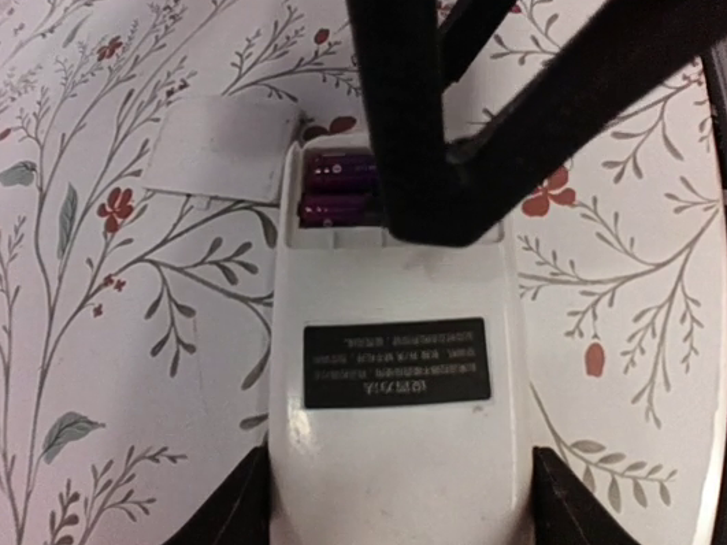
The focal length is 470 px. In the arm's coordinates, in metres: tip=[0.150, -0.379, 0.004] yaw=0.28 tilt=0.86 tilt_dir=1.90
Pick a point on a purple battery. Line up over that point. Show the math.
Purple battery: at (333, 173)
Where the gripper would land: (402, 472)
Gap right in the picture ≈ -0.015 m
Gap up in the picture ≈ 0.067 m
Picture right, in the arm's axes = (cos(yaw), sin(yaw)) = (cos(0.28), sin(0.28)) = (0.961, 0.276)
Picture up, in the arm's axes = (-sin(yaw), cos(yaw)) = (-0.276, 0.961)
Move = gap right × picture right + gap up × picture up = -0.015 × (0.961, 0.276) + 0.067 × (-0.276, 0.961) = (-0.033, 0.060) m
Target = tip + move = (0.150, -0.379) + (-0.033, 0.060) = (0.117, -0.319) m
Distance to move = √((-0.033)² + 0.060²) = 0.068 m
Lined up to begin with (within 0.02 m)? 0.068 ≥ 0.02, so no
